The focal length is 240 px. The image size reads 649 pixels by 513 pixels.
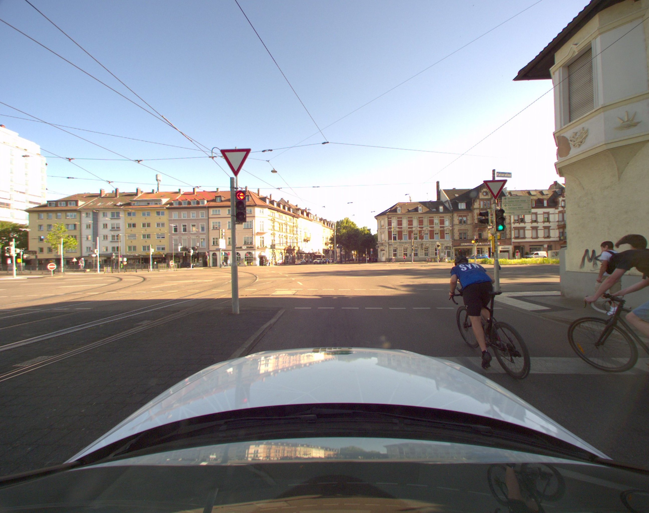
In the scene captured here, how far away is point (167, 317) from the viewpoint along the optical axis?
5.97 meters

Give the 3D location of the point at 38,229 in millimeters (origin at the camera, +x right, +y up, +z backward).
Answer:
(-70604, 6107, -58986)

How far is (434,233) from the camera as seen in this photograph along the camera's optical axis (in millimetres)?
57290

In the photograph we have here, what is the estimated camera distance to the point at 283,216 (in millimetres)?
68044

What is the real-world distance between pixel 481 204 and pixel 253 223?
53583 mm

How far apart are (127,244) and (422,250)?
7055cm

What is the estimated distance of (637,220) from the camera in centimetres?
579

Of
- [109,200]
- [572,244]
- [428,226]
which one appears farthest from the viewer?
[109,200]

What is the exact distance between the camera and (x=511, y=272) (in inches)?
735

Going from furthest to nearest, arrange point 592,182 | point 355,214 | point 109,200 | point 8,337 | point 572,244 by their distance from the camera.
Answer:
point 109,200 > point 355,214 > point 572,244 > point 592,182 > point 8,337

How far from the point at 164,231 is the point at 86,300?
58.5 metres

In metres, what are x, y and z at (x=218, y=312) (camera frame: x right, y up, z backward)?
(-2.89, -1.49, -6.34)

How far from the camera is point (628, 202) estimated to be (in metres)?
5.93

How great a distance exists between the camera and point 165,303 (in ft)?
26.2

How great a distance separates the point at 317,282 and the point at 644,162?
11.9m

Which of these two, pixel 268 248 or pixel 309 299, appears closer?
pixel 309 299

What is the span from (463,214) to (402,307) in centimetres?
5923

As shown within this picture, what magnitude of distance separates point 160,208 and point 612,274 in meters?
70.6

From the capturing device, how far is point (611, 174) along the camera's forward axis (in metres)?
6.23

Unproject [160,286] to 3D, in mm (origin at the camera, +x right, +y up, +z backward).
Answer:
(-9003, -1673, -13003)

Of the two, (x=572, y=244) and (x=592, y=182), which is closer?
(x=592, y=182)

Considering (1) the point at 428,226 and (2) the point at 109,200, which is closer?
(1) the point at 428,226

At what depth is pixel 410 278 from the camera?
15419 mm
